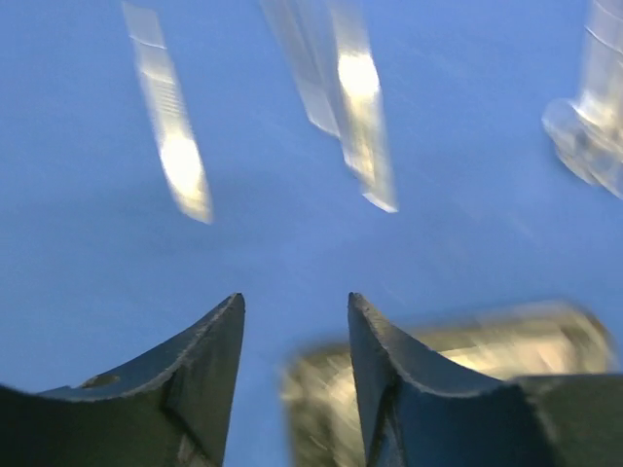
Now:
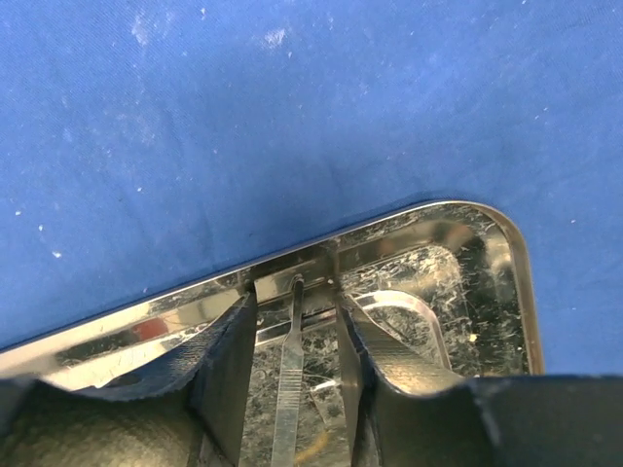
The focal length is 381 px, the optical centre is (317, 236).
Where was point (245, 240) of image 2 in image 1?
[463, 292]
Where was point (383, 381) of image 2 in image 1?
on the gripper
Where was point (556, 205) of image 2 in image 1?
[609, 304]
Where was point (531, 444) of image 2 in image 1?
on the gripper
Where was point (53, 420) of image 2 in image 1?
on the gripper
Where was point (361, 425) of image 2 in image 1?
on the gripper
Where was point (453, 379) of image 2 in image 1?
on the gripper
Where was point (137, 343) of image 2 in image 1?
hidden
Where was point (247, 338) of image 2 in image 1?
on the gripper
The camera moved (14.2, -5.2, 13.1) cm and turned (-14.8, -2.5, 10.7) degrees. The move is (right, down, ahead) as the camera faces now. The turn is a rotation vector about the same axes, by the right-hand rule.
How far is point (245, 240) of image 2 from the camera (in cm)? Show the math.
Same point in image 1: (463, 292)
Lens distortion: small
With the camera's turn undone = (463, 292) rotated by (14.8, 2.5, -10.7) degrees = (482, 163)
Parallax in x = 482 − 245 = 237 px
Pixels from centre = 482 − 317 = 165 px
Depth = (focal length × move right − pixels from centre × move ahead) ÷ parallax = (381 × 14.2 − 165 × 13.1) ÷ 237 = (5410.2 − 2161.5) ÷ 237 = 3248.7 ÷ 237 = 13.7 cm
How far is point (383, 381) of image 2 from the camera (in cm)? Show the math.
Same point in image 1: it moves with the camera, so can't triangulate
Depth by eye ≈ 6.7 cm
